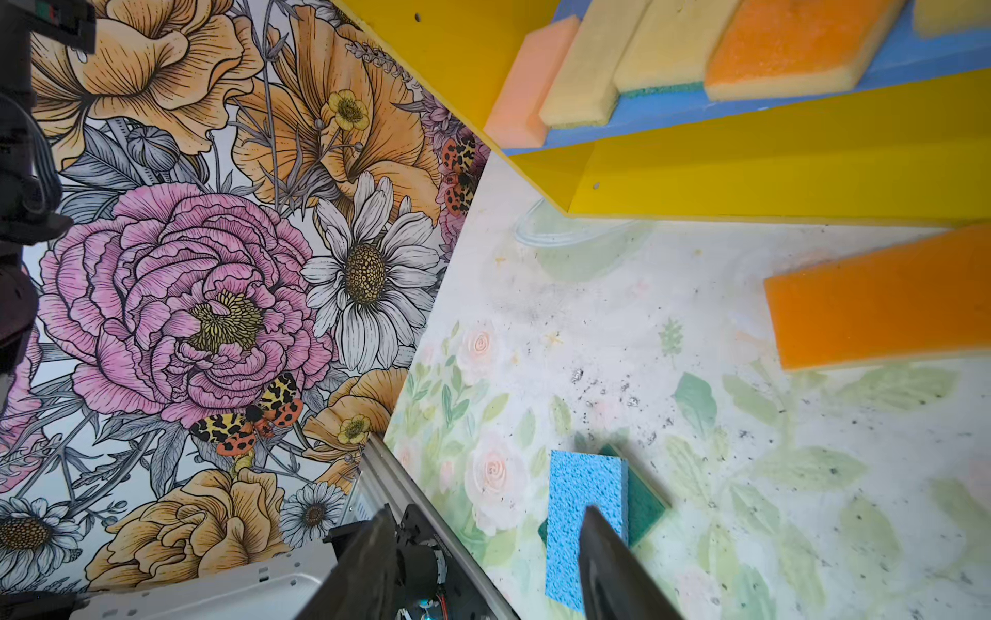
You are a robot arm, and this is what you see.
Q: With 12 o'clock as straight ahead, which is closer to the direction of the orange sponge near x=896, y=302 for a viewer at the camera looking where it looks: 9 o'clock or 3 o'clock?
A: 3 o'clock
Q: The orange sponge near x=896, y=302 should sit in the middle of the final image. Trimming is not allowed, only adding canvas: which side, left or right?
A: right
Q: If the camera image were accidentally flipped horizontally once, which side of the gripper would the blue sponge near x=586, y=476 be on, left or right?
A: left
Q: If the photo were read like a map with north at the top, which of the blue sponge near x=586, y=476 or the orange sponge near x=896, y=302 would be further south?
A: the blue sponge
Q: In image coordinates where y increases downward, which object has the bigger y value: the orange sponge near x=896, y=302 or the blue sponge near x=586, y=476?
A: the blue sponge
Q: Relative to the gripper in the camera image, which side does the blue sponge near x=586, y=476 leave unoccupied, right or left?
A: left
